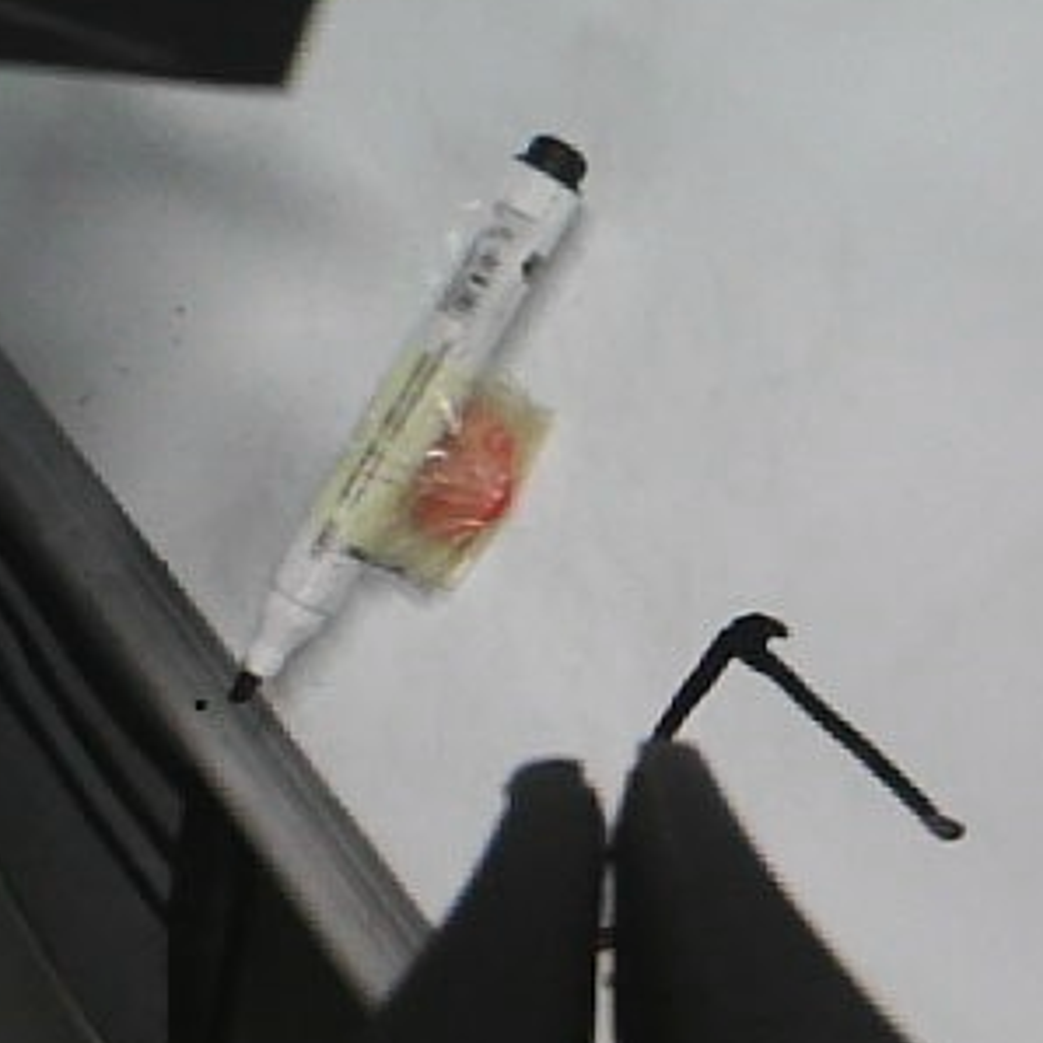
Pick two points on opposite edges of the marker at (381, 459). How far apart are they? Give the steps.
Real size ≈ 14.1 cm
Opposite edges: (235, 699), (573, 147)
Size in pixels = √((573 - 235)² + (699 - 147)²) = 647 px
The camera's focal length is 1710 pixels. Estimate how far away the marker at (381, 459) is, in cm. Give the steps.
Depth = focal length × real size / size in pixels = 1710 × 14.1 / 647 = 37.3 cm
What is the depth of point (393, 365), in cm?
38.5
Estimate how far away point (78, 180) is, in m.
0.435
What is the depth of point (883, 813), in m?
0.316
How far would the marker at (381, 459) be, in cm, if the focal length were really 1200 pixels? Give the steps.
Depth = focal length × real size / size in pixels = 1200 × 14.1 / 647 = 26.2 cm
